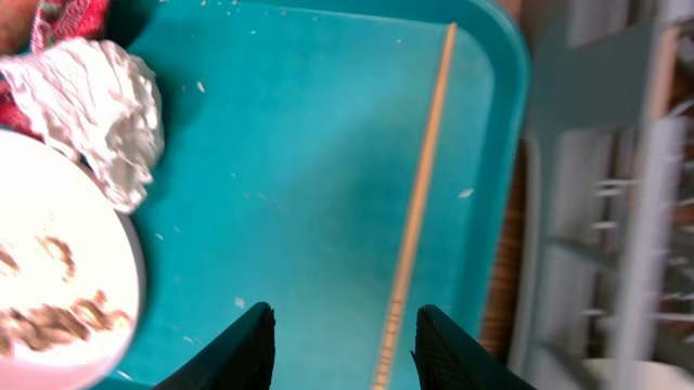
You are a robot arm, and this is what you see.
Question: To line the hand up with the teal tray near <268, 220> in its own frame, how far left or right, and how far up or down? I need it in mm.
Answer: left 50 mm and down 40 mm

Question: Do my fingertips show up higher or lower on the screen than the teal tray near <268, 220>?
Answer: lower

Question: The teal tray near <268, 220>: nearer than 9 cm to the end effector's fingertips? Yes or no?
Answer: no

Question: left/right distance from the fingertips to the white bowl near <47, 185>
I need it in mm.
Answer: left 195 mm

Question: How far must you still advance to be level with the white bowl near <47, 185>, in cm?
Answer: 13.7 cm

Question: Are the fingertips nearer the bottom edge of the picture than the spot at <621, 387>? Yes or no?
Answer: no

